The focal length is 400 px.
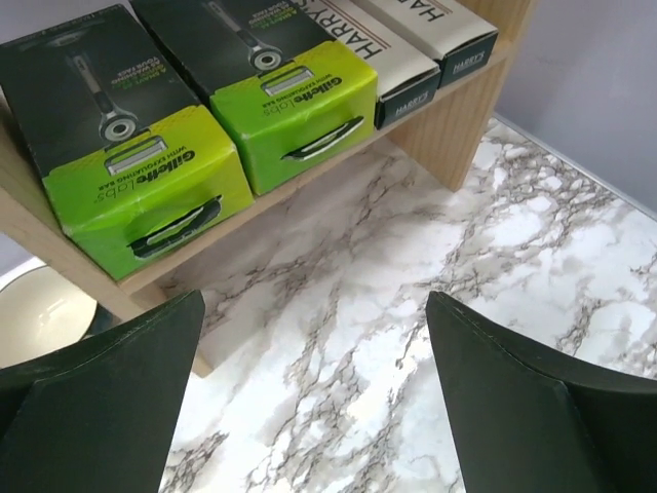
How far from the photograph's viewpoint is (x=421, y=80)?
0.916 feet

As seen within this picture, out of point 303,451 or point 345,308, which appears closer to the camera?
point 303,451

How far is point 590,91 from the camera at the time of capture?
53.1cm

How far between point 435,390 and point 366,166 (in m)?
0.306

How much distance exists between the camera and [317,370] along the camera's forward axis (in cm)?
42.5

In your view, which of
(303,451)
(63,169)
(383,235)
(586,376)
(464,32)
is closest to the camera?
(586,376)

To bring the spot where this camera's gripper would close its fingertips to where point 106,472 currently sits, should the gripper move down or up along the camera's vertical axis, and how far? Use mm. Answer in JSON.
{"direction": "down", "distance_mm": 30}

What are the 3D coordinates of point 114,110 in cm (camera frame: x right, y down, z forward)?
(-13.0, -8.5, 23.9)

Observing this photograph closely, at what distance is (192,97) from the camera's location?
0.800 ft

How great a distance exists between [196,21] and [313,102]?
0.120 m

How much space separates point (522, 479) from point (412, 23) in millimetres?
320

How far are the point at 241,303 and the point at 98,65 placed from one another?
278 mm

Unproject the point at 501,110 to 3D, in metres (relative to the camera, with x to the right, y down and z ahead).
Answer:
(0.275, -0.228, 0.645)

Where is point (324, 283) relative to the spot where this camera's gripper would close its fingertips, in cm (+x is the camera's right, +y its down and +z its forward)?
(-0.1, 1.9, 32.5)

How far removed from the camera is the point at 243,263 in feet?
1.606

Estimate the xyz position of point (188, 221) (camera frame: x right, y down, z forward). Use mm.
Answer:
(-81, -17, 228)

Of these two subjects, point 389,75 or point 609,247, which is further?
point 609,247

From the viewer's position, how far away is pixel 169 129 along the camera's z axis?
23.1cm

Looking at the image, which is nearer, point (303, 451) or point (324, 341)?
point (303, 451)

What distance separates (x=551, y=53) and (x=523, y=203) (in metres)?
0.213

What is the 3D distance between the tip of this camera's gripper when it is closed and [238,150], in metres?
0.129

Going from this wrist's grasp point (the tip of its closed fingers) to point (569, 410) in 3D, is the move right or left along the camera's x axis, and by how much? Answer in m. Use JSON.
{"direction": "right", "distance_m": 0.043}

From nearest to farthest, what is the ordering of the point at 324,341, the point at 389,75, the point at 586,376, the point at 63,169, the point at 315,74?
the point at 586,376
the point at 63,169
the point at 315,74
the point at 389,75
the point at 324,341

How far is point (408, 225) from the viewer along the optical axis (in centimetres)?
51.2

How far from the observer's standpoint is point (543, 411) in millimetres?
69

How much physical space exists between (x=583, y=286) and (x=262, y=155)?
0.417 meters

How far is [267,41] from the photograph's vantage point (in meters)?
0.270
